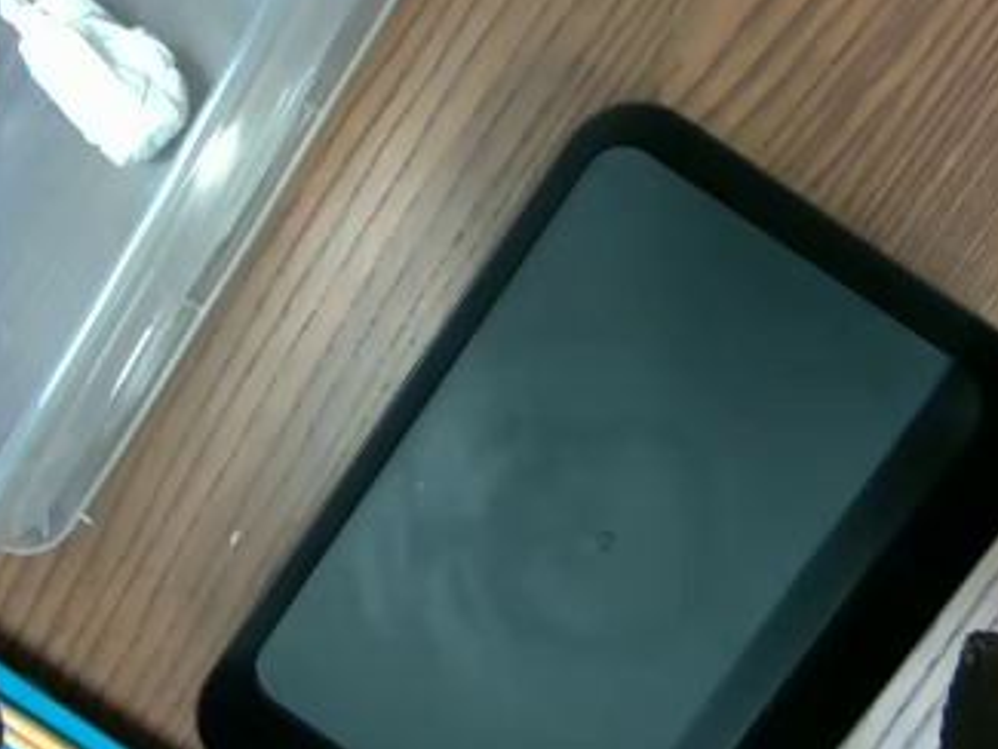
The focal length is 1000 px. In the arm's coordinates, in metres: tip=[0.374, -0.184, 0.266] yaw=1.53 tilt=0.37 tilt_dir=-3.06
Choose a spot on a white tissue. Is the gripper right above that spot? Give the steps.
White tissue: at (99, 62)
Spot straight below the gripper: (503, 366)
Offset right in the picture ≈ -0.136 m
Offset up in the picture ≈ 0.106 m
Picture right, in the arm's axes = (cos(yaw), sin(yaw)) = (cos(1.53), sin(1.53)) = (0.041, 0.999)
Picture up, in the arm's axes = (-sin(yaw), cos(yaw)) = (-0.999, 0.041)
Move = offset right * picture right + offset up * picture up = -0.136 * (0.041, 0.999) + 0.106 * (-0.999, 0.041) = (-0.111, -0.132) m
New position = tip + move = (0.374, -0.184) + (-0.111, -0.132) = (0.263, -0.316) m
Length of the move = sqrt((-0.111)^2 + (-0.132)^2) = 0.172 m
Lined up (within 0.02 m)? 0.172 >= 0.02, so no
